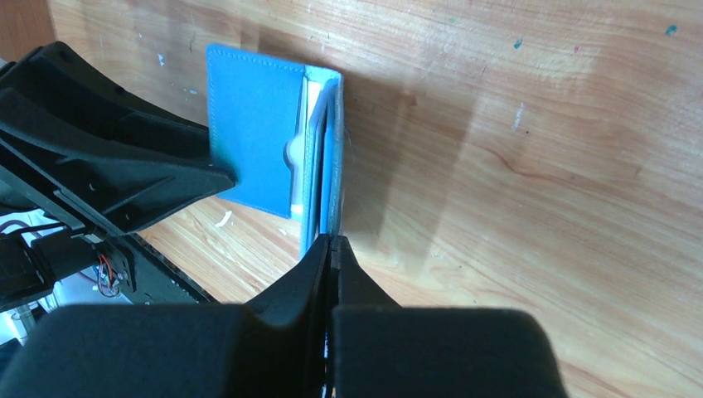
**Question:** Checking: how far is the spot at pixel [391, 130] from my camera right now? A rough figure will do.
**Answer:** Approx. 7 inches.

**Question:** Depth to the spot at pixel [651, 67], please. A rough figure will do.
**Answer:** Approx. 5 inches.

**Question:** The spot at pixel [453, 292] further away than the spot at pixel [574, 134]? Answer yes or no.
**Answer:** Yes.

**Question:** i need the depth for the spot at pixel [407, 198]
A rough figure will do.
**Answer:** Approx. 8 inches.

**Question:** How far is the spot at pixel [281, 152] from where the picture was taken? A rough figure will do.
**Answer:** Approx. 8 inches.

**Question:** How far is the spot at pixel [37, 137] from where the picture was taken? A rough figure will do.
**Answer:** Approx. 7 inches.

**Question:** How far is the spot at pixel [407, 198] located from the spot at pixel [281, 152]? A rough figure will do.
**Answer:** Approx. 3 inches.

